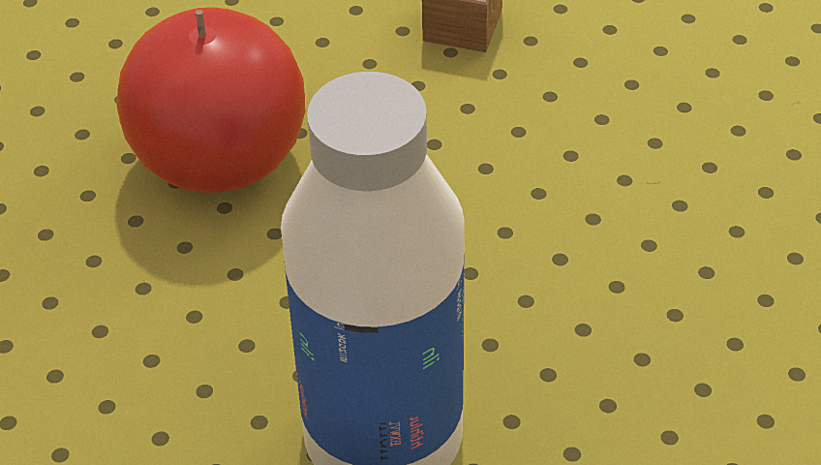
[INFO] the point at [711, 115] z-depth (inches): 24.8
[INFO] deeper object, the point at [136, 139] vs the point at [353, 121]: point at [136, 139]
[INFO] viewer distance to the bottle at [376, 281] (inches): 17.8
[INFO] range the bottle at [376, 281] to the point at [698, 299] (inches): 6.3
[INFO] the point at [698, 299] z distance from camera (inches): 22.6
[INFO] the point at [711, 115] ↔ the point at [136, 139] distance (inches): 8.1
